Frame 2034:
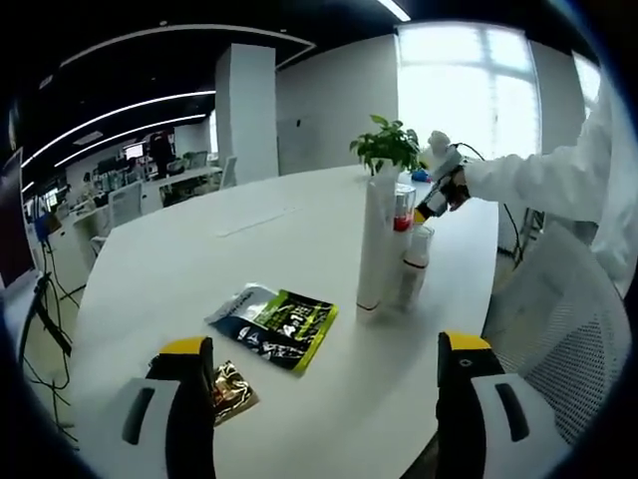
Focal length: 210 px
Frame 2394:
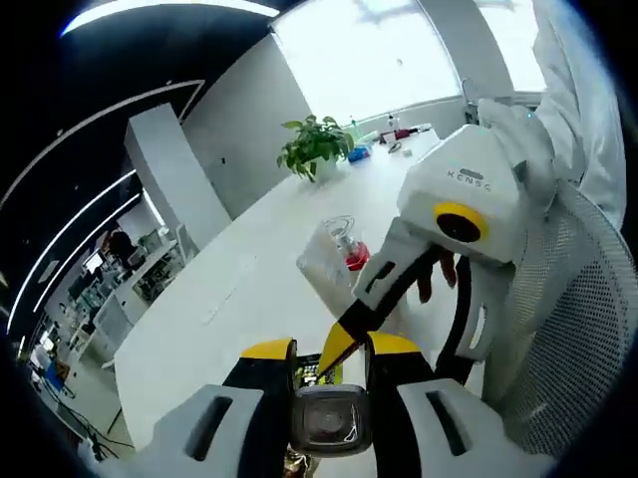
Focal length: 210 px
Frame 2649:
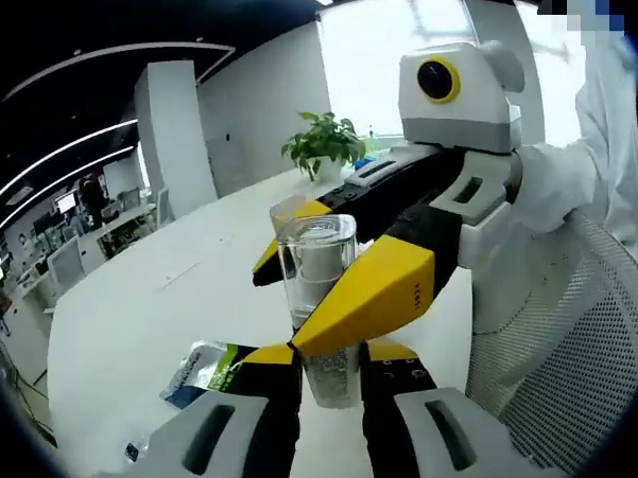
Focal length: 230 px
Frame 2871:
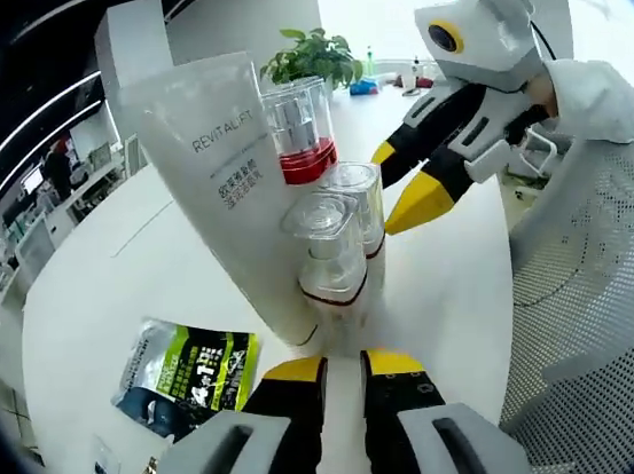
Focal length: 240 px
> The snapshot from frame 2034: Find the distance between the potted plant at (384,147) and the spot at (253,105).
My estimate is 93.7 inches.
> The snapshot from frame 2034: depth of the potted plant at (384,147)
Roughly 35.9 inches.
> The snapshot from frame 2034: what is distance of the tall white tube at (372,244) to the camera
About 8.0 inches.
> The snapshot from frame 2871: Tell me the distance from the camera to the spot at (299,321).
It's roughly 5.3 inches from the lens.
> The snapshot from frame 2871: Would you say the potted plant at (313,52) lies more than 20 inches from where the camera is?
Yes
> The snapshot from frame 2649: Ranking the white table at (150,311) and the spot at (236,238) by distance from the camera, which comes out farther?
The spot at (236,238) is further away.
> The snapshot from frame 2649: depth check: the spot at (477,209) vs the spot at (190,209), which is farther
That's the spot at (190,209).
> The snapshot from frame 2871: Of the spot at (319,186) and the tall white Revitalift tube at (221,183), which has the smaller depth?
That would be the tall white Revitalift tube at (221,183).
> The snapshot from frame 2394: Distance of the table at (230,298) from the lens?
I'd estimate 20.2 inches.
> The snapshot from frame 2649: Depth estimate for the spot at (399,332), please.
The depth is 9.7 inches.
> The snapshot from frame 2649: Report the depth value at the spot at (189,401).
Somewhere near 7.0 inches.
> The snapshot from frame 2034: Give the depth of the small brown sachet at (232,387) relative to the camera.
Estimated at 6.8 inches.
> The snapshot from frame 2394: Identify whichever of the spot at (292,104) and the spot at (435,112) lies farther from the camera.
The spot at (292,104) sits farther back.
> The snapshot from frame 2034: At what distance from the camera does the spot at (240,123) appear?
Depth: 92.7 inches.
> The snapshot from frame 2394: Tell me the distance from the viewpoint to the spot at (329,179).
40.9 inches from the camera.
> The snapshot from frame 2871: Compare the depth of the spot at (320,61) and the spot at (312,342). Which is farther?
That would be the spot at (320,61).
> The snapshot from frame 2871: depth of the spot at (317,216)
Looks like 3.7 inches.
